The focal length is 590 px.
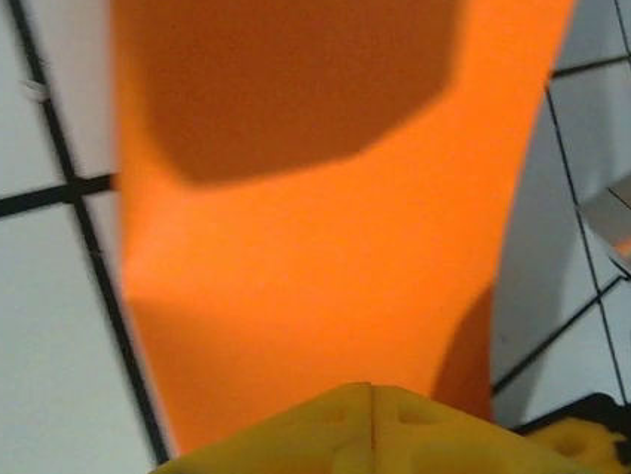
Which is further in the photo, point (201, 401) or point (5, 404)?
point (201, 401)

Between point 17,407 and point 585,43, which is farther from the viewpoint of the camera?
point 585,43

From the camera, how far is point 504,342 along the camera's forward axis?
0.679 ft

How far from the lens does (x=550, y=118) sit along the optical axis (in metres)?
0.24

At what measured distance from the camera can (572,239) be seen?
0.802ft

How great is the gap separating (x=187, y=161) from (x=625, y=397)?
0.772 feet

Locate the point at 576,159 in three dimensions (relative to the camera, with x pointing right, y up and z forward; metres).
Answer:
(0.117, 0.035, 0.254)

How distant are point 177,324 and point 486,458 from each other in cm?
7.8

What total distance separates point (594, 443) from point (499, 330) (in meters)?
0.06

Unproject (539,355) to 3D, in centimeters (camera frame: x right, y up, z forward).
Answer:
(8.6, -4.5, 22.1)

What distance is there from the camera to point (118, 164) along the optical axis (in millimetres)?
125

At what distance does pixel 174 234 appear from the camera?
128 millimetres

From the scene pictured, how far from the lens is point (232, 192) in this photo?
0.13m

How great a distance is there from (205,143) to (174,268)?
0.090 feet

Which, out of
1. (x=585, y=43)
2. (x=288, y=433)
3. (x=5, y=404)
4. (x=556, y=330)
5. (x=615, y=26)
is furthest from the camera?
(x=615, y=26)

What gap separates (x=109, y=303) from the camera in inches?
4.87

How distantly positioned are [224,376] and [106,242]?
1.58 inches

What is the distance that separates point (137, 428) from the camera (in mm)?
125

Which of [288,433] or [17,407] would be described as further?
[17,407]

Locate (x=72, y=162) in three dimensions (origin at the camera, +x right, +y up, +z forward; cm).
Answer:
(-4.9, 1.5, 12.1)

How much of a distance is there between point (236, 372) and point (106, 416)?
3.0 cm

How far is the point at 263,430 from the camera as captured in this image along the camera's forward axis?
0.255 feet

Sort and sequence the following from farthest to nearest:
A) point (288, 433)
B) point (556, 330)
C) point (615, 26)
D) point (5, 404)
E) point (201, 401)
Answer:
point (615, 26) → point (556, 330) → point (201, 401) → point (5, 404) → point (288, 433)
